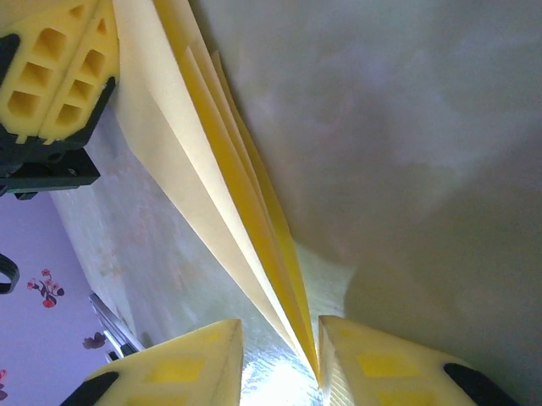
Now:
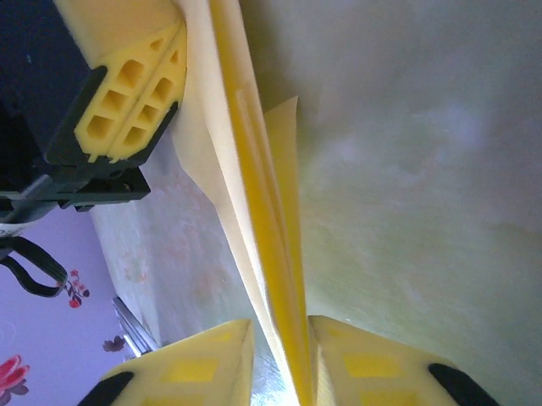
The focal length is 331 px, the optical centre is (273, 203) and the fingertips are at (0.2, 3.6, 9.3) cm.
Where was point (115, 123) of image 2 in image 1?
[42, 99]
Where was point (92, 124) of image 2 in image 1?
[14, 101]
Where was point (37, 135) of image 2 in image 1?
out of view
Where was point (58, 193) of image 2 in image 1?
out of view
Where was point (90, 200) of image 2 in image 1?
[30, 186]
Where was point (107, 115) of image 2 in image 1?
[30, 91]
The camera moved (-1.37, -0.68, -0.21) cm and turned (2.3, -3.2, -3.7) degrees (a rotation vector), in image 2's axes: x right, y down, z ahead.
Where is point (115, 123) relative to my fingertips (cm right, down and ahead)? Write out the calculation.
Match in image 1: (42, 99)
Lens distortion: small
With the camera's turn undone = (42, 99) rotated by (-2.3, 3.2, 3.7) degrees = (77, 103)
Disparity in x = 77 − 115 = -38 px
Pixels from centre = 77 − 273 = -196 px
Depth = (focal length × move right − pixels from centre × move ahead) / disparity = (331 × (-1.37) − (-196) × (-0.21)) / (-38) = (-453.47 − 41.16) / (-38) = -494.63 / (-38) = 13.0 cm
Right of the camera = (x − centre x) × depth / focal length = (115 − 273) × 13.0 / 331 = -6.2 cm
Down from the camera = (y − centre y) × depth / focal length = (123 − 203) × 13.0 / 331 = -3.1 cm
From the fingertips = (right, down, depth) − fingertips = (-6.2, -3.1, 13.0) − (0.2, 3.6, 9.3) = (-6.4, -6.7, 3.7) cm
Between the fingers? no
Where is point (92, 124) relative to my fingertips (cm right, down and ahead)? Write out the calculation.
Match in image 1: (14, 101)
Lens distortion: small
With the camera's turn undone = (14, 101) rotated by (-2.3, 3.2, 3.7) degrees = (52, 104)
Disparity in x = 52 − 92 = -40 px
Pixels from centre = 52 − 273 = -221 px
Depth = (focal length × move right − pixels from centre × move ahead) / disparity = (331 × (-1.37) − (-221) × (-0.21)) / (-40) = (-453.47 − 46.41) / (-40) = -499.88 / (-40) = 12.5 cm
Right of the camera = (x − centre x) × depth / focal length = (92 − 273) × 12.5 / 331 = -6.8 cm
Down from the camera = (y − centre y) × depth / focal length = (124 − 203) × 12.5 / 331 = -3.0 cm
From the fingertips = (right, down, depth) − fingertips = (-6.8, -3.0, 12.5) − (0.2, 3.6, 9.3) = (-7.0, -6.6, 3.2) cm
Between the fingers? no
